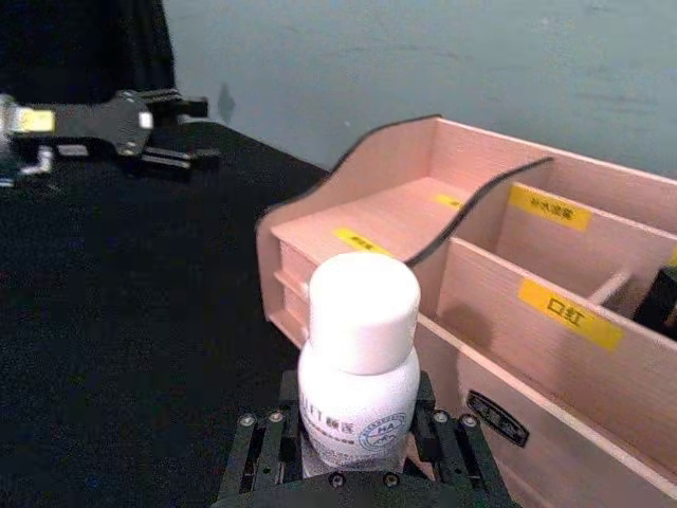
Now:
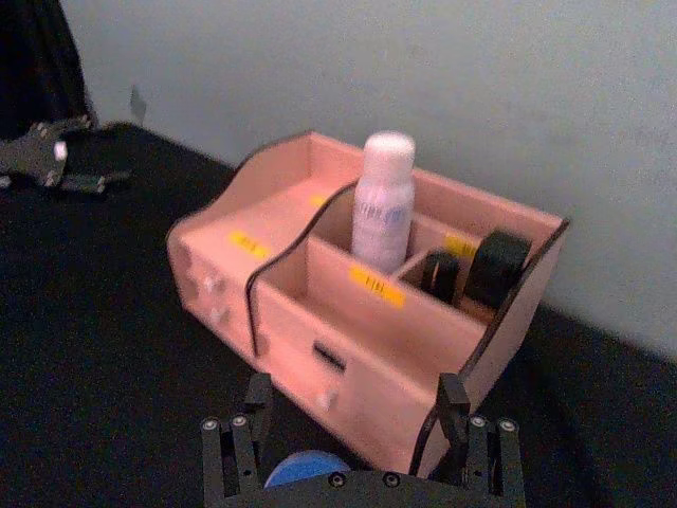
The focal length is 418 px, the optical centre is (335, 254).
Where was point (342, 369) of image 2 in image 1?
[521, 438]
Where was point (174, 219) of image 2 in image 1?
[258, 216]
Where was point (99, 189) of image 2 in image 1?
[184, 166]
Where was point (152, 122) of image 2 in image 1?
[239, 123]
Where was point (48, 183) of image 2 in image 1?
[127, 153]
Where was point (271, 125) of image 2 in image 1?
[375, 120]
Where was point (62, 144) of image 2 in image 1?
[147, 114]
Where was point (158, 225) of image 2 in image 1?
[242, 218]
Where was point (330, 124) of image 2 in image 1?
[453, 116]
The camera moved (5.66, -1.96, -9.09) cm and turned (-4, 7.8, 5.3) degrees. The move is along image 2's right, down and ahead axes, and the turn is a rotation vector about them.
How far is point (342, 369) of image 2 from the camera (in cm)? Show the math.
In image 1: (521, 438)
Lens distortion: small
Without the rotation = (521, 438) rotated by (4, -7.8, -5.3) degrees = (466, 382)
Disparity in x = 466 - 342 = 124 px
Pixels from centre = 466 - 335 = 131 px
Depth = (focal length · move right - pixels from centre · move ahead) / disparity = (418 · 5.66 - 131 · (-9.09)) / 124 = (2365.88 - (-1190.79)) / 124 = 3556.67 / 124 = 28.7 cm
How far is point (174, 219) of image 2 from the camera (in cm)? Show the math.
In image 1: (258, 216)
Lens distortion: small
Without the rotation = (258, 216) rotated by (4, -7.8, -5.3) degrees = (192, 195)
Disparity in y = 195 - 219 = -24 px
Pixels from centre = 195 - 254 = -59 px
Depth = (focal length · move down - pixels from centre · move ahead) / disparity = (418 · (-1.96) - (-59) · (-9.09)) / (-24) = (-819.28 - 536.31) / (-24) = -1355.59 / (-24) = 56.5 cm
